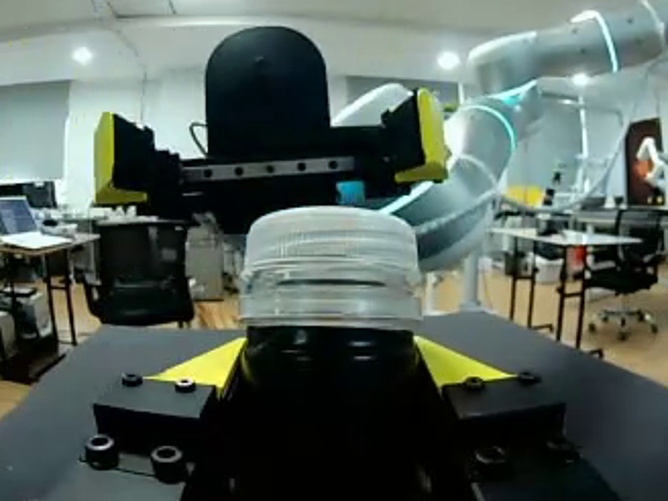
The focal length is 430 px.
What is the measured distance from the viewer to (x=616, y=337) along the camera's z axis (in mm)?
2649

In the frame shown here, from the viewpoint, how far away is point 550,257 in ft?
11.797

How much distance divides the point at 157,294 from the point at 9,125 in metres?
3.715

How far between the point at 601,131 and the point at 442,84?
2.553 m

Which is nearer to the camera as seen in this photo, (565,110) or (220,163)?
(220,163)

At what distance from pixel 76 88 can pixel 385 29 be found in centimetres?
337.3

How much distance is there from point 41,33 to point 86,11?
0.534 meters

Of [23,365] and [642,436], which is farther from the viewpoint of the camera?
[23,365]

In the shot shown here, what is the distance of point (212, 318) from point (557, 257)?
9.784 ft

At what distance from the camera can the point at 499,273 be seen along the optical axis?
461.0 cm

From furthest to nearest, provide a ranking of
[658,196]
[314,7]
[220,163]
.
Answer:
[658,196]
[314,7]
[220,163]

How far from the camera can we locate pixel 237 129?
8.95 inches

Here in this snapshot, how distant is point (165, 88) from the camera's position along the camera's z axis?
4.009 metres

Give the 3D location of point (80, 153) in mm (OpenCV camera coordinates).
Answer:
(-2745, -948, 4013)

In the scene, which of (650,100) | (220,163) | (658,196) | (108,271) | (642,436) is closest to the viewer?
(220,163)

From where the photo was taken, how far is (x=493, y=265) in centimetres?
488.9

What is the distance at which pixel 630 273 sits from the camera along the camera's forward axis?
7.950 feet

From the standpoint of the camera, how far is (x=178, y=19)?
2806 mm

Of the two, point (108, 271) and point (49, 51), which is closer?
point (108, 271)

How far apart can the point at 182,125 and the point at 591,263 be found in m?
4.021

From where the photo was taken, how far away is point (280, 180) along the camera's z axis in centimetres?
21.3

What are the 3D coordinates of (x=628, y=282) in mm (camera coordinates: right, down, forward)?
(1948, 298, 2402)

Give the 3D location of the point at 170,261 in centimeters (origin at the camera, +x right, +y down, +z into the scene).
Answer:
(-79.7, 7.4, 201.7)
